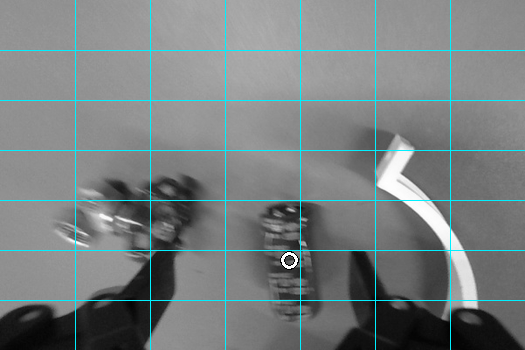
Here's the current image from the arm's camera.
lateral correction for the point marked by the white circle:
right
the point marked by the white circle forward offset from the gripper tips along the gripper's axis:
1.5 cm
